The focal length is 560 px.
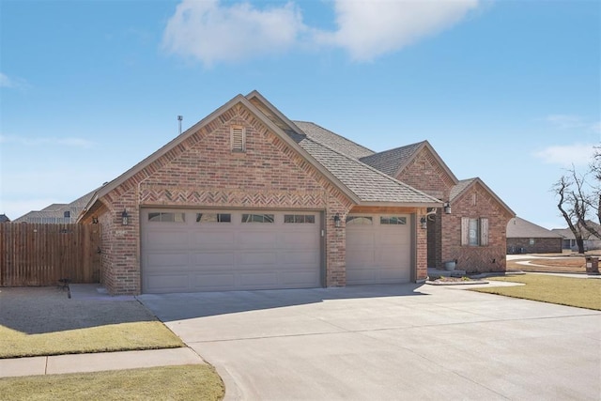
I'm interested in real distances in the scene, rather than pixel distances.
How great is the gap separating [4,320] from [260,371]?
21.1ft

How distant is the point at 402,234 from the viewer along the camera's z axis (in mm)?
19797

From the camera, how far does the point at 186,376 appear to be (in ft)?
23.3

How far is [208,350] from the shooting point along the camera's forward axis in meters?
8.78

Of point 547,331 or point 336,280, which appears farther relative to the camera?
point 336,280

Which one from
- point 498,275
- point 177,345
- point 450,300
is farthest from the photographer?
point 498,275

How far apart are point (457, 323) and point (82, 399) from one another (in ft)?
25.9

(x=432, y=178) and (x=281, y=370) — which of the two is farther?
(x=432, y=178)

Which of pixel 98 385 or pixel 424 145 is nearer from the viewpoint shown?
pixel 98 385

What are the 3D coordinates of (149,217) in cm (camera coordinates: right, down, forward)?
(-424, 48, 1572)

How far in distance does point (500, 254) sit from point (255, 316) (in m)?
20.5

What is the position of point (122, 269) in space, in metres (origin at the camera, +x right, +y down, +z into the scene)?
(-4.80, 1.85, 15.09)

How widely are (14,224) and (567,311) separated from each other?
17.1 m

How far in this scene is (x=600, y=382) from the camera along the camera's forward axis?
738cm

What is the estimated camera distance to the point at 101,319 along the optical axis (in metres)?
11.2

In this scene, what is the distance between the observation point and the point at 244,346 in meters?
9.19

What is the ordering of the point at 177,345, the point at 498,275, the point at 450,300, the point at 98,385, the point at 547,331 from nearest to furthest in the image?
1. the point at 98,385
2. the point at 177,345
3. the point at 547,331
4. the point at 450,300
5. the point at 498,275

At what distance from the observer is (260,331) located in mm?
10398

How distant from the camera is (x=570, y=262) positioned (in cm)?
4266

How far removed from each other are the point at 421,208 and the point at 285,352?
39.6ft

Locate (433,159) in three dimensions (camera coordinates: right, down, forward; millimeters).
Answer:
(6578, -2045, 27688)

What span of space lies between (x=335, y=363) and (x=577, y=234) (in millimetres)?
65285

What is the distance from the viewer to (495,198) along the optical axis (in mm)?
29109
